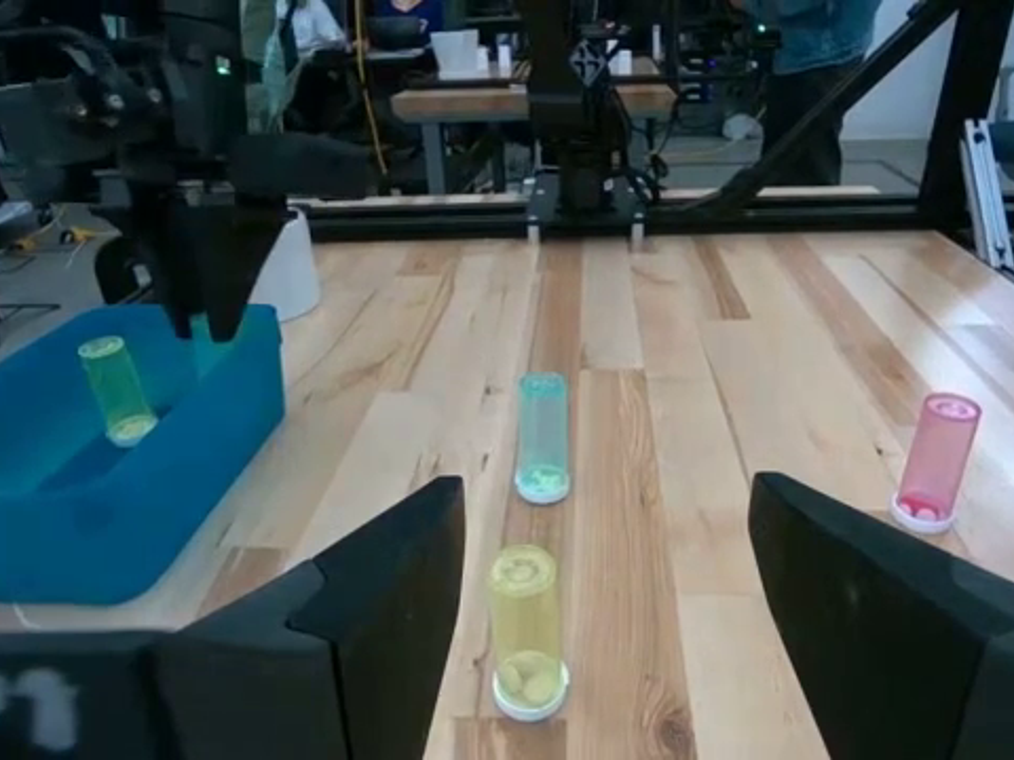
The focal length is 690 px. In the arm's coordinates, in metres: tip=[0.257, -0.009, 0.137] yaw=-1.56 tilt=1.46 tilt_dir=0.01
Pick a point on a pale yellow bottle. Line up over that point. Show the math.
Pale yellow bottle: at (531, 676)
Spot straight below the gripper: below the picture
Gap right in the picture ≈ -0.020 m
Gap up in the picture ≈ 0.078 m
Picture right, in the arm's axes = (cos(yaw), sin(yaw)) = (cos(-1.56), sin(-1.56)) = (0.011, -1.000)
Picture up, in the arm's axes = (-sin(yaw), cos(yaw)) = (1.000, 0.011)
Move = gap right · picture right + gap up · picture up = -0.020 · (0.011, -1.000) + 0.078 · (1.000, 0.011) = (0.078, 0.021) m
Target = tip + move = (0.257, -0.009) + (0.078, 0.021) = (0.335, 0.012) m
Length of the move = √(0.078² + 0.021²) = 0.081 m
Lined up to begin with (within 0.02 m)? 0.081 ≥ 0.02, so no
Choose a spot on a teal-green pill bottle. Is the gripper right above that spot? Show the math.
Teal-green pill bottle: at (108, 362)
Spot straight below the gripper: below the picture
Gap right in the picture ≈ -0.258 m
Gap up in the picture ≈ 0.253 m
Picture right, in the arm's axes = (cos(yaw), sin(yaw)) = (cos(-1.56), sin(-1.56)) = (0.011, -1.000)
Picture up, in the arm's axes = (-sin(yaw), cos(yaw)) = (1.000, 0.011)
Move = gap right · picture right + gap up · picture up = -0.258 · (0.011, -1.000) + 0.253 · (1.000, 0.011) = (0.250, 0.261) m
Target = tip + move = (0.257, -0.009) + (0.250, 0.261) = (0.507, 0.252) m
Length of the move = √(0.250² + 0.261²) = 0.361 m
Lined up (within 0.02 m)? 0.361 ≥ 0.02, so no
